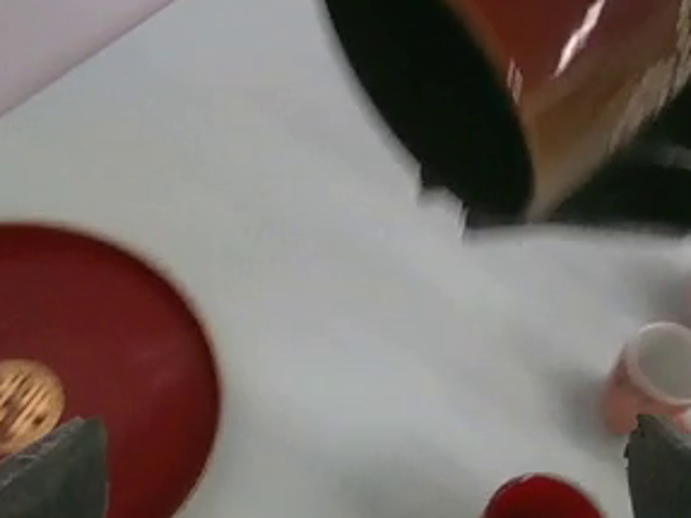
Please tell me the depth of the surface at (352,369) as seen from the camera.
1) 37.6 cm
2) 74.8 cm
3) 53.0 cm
2
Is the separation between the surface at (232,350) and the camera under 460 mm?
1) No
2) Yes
1
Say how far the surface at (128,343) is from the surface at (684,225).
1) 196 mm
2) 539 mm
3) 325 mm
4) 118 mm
2
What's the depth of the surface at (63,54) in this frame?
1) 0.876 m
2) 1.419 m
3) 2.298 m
1
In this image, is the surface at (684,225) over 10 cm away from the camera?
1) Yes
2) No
1
